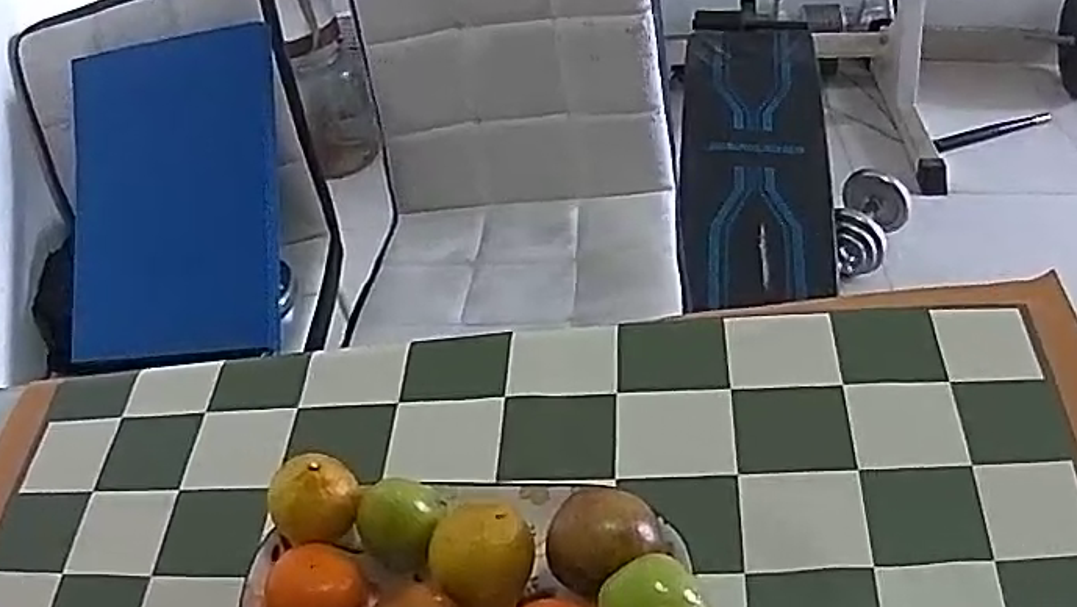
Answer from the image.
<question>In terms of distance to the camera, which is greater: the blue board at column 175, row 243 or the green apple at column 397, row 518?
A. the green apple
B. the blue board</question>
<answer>B. the blue board</answer>
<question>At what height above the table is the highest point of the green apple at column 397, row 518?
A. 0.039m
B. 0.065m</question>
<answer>B. 0.065m</answer>
